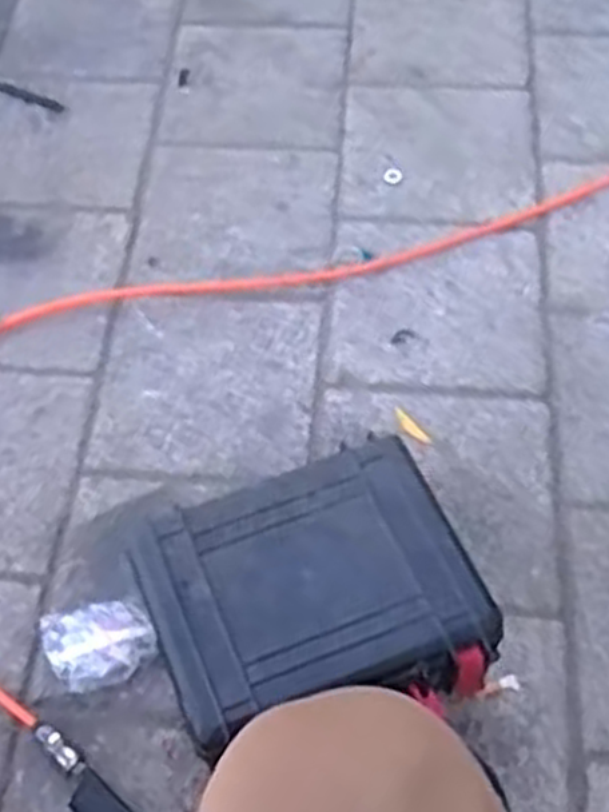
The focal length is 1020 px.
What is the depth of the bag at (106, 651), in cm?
96.2
